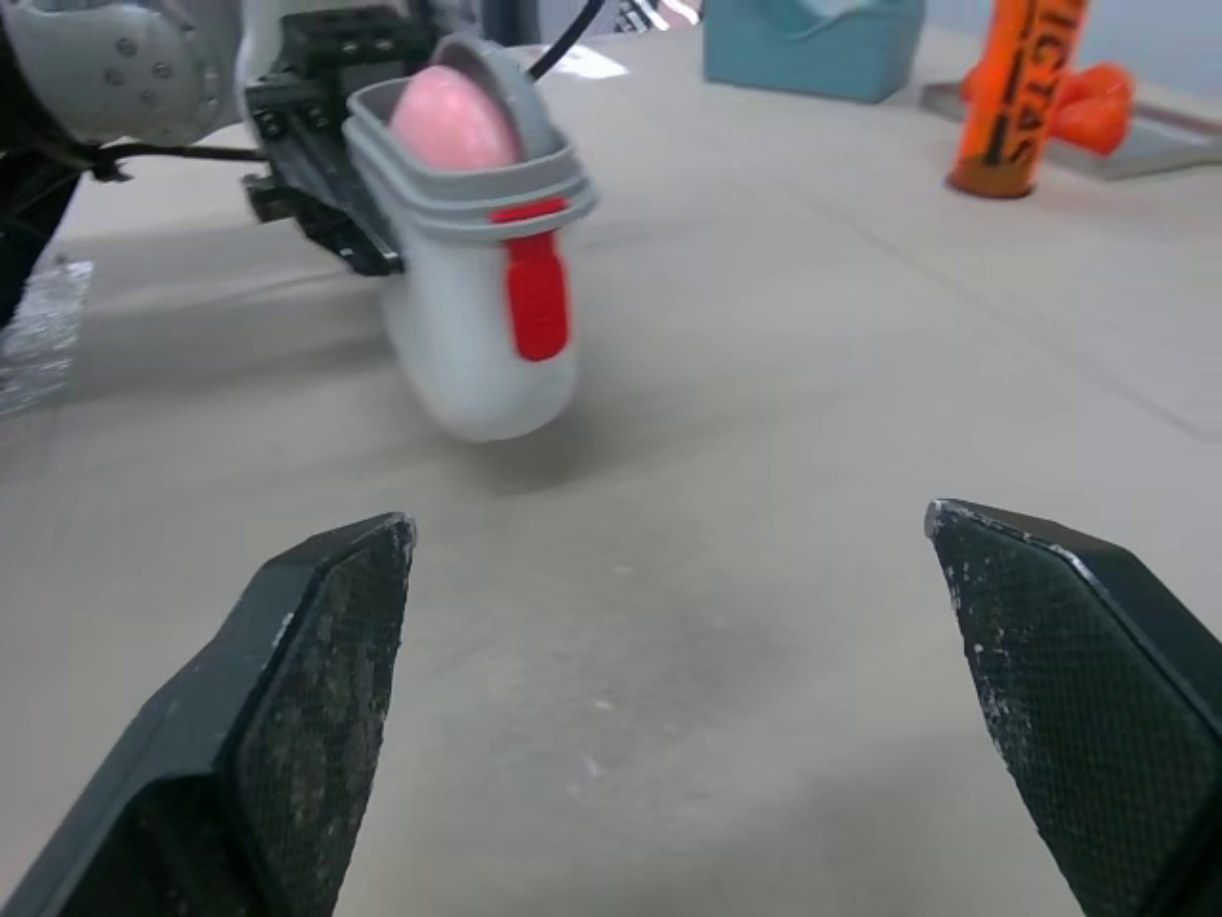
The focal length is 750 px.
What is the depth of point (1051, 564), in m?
0.07
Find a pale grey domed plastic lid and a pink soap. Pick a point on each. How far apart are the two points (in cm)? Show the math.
Pale grey domed plastic lid: pixel (478, 58), depth: about 17.4 cm
Pink soap: pixel (447, 123), depth: about 17.0 cm
Difference in the image plane: about 1.9 cm
Depth difference = 17.4 - 17.0 = 0.4 cm
Total distance = sqrt(difference in the image plane^2 + depth difference^2) = sqrt(1.9^2 + 0.4^2) = 1.9 cm
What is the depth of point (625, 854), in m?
0.14
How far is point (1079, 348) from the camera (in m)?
0.28
